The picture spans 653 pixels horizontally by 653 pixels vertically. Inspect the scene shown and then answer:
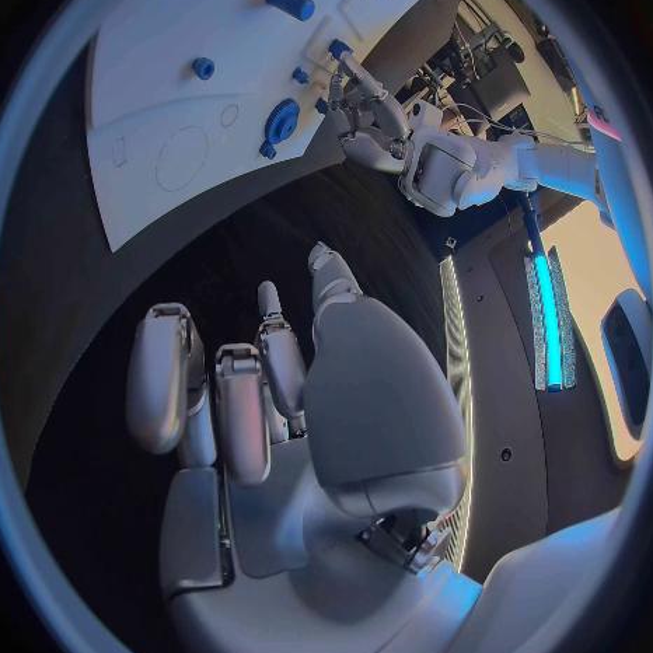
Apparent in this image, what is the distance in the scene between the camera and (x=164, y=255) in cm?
21.1

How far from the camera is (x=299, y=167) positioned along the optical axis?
0.44 m

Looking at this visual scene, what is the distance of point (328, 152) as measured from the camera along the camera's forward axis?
51.6 cm

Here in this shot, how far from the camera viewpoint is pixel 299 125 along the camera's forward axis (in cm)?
26.1

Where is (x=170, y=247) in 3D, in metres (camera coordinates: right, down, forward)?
(-0.231, -0.095, 0.214)

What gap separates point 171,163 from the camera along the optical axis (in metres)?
0.12

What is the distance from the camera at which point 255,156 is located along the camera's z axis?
9.34 inches

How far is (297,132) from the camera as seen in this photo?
0.28 meters

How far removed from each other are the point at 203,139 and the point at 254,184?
7.80 inches

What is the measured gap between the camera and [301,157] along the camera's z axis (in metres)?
0.40

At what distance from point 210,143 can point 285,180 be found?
315 millimetres

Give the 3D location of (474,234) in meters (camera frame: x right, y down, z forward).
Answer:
(2.451, -1.207, 2.447)

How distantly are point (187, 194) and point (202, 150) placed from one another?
0.05 metres

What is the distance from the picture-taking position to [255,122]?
0.584ft

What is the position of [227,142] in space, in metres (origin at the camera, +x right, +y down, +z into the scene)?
(-0.116, -0.177, 0.166)
